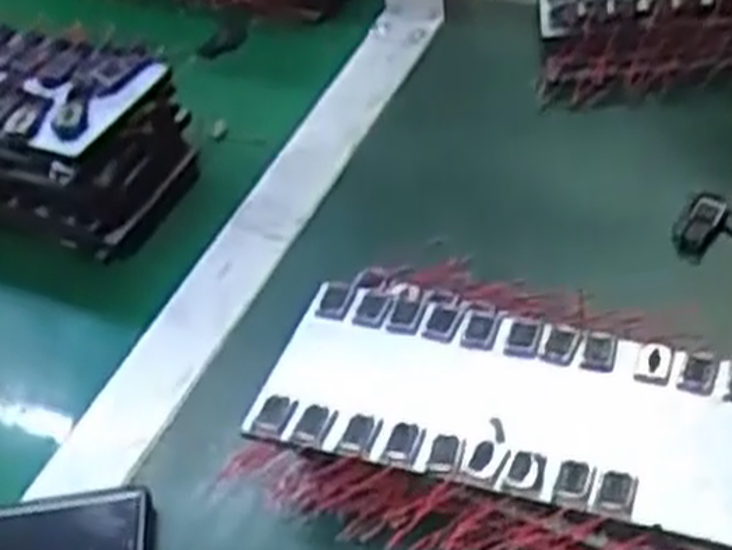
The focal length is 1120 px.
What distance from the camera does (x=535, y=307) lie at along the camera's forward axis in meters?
0.47

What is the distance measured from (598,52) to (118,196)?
0.28 metres

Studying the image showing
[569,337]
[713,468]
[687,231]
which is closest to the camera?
[713,468]

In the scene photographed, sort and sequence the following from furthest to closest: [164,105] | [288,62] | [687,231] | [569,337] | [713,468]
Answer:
1. [288,62]
2. [164,105]
3. [687,231]
4. [569,337]
5. [713,468]

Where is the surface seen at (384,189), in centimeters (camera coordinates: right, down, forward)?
(1.0, -4.5, 59.9)

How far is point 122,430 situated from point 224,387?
0.05 m

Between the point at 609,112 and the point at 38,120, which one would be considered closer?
the point at 38,120

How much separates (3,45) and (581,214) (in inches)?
12.78

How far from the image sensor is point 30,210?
1.931 ft

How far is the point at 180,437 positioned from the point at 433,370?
0.14 metres

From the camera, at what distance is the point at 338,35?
876 mm

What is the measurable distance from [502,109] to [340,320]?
25.2 cm

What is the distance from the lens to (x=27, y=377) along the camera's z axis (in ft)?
2.16

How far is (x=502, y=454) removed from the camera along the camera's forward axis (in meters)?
0.40

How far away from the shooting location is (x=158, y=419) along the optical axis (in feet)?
1.68

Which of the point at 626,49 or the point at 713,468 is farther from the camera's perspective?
the point at 626,49

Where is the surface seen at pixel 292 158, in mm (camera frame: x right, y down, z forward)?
(-40, -64, 636)

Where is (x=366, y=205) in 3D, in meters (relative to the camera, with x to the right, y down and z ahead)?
(0.001, -0.036, 0.593)

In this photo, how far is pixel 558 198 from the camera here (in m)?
0.63

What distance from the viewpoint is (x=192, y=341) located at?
1.819 ft

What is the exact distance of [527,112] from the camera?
2.133 feet

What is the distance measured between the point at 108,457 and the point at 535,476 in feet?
0.70

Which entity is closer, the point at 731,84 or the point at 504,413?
the point at 504,413
